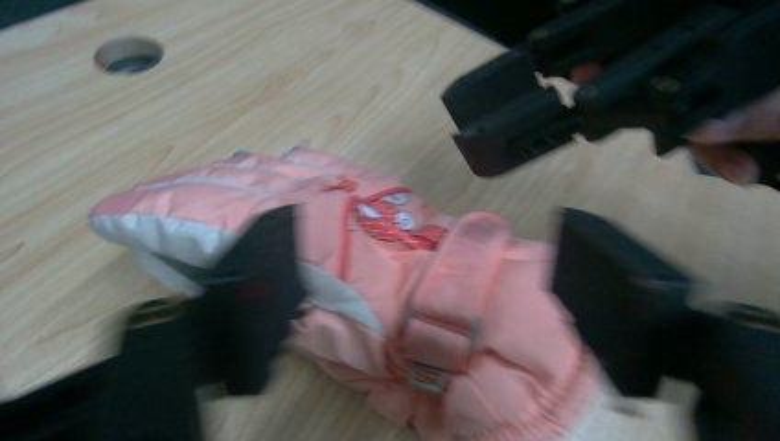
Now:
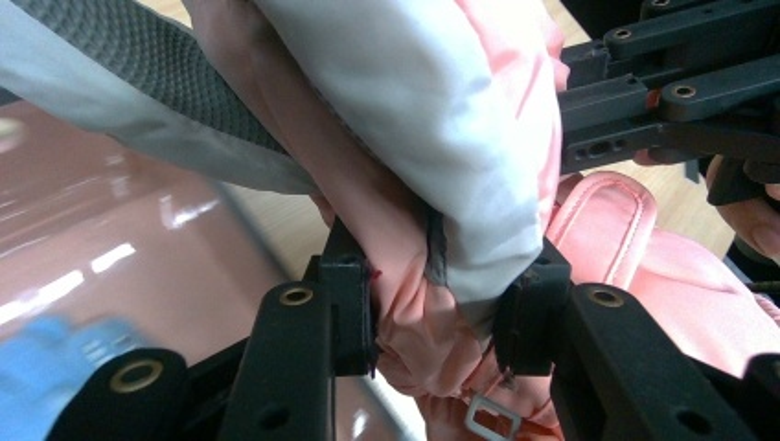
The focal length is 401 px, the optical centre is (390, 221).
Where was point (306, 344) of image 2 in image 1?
on the gripper
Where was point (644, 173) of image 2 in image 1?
[628, 197]
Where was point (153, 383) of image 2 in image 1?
on the gripper
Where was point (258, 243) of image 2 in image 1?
out of view
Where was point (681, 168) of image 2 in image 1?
[684, 167]
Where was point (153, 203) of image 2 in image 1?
out of view
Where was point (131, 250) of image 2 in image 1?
out of view
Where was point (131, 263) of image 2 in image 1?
out of view
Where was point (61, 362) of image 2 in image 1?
out of view
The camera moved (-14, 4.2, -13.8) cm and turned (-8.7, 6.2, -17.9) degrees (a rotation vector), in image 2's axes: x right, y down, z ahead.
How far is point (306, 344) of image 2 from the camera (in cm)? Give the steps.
Same point in image 1: it moves with the camera, so can't triangulate
Estimated depth ≈ 6.1 cm
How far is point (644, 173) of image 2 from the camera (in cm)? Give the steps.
Same point in image 1: (628, 197)
Lens distortion: small
With the camera's turn undone = (628, 197) rotated by (8.7, -6.2, 17.9) degrees = (580, 204)
Disparity in x = 580 - 644 = -64 px
Pixels from centre = 580 - 390 = 190 px
Depth = (focal length · move right - pixels from centre · move ahead) / disparity = (401 · (-14) - 190 · (-13.8)) / (-64) = (-5614 - (-2622)) / (-64) = -2992 / (-64) = 46.8 cm
